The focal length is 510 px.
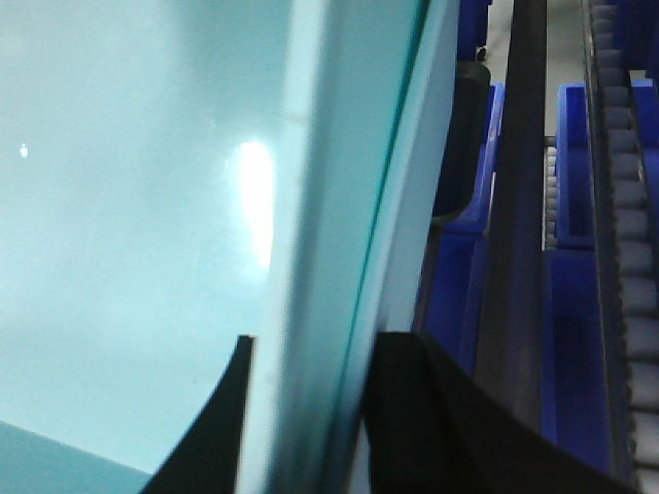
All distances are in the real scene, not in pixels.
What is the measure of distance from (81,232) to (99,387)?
65 mm

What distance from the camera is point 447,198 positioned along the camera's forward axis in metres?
0.405

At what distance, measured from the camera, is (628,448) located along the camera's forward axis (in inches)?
12.31

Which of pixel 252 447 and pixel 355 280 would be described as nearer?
pixel 252 447

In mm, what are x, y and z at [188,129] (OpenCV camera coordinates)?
(-56, -41, 205)

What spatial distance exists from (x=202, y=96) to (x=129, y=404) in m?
0.127

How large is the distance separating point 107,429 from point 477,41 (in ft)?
1.674

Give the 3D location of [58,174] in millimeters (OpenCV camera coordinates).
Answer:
(-116, -24, 221)

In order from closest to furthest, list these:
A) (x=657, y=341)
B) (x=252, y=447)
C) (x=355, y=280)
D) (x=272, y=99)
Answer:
(x=252, y=447) < (x=355, y=280) < (x=272, y=99) < (x=657, y=341)

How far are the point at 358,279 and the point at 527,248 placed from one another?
0.314m

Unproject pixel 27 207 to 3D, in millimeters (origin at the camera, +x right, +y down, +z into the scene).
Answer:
(-131, -10, 223)

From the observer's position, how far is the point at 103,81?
0.700 feet

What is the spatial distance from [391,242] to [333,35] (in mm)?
50

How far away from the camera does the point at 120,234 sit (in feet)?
0.698

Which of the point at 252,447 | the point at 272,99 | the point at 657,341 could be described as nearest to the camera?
the point at 252,447

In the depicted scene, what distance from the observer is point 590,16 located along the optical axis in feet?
1.954

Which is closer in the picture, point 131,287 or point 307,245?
point 307,245

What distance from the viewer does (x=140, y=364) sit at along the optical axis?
0.674 ft

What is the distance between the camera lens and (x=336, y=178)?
3.18 inches

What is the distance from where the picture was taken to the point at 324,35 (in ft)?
0.216

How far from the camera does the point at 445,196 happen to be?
40.7cm

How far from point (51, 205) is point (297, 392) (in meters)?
0.190

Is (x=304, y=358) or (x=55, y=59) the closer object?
(x=304, y=358)
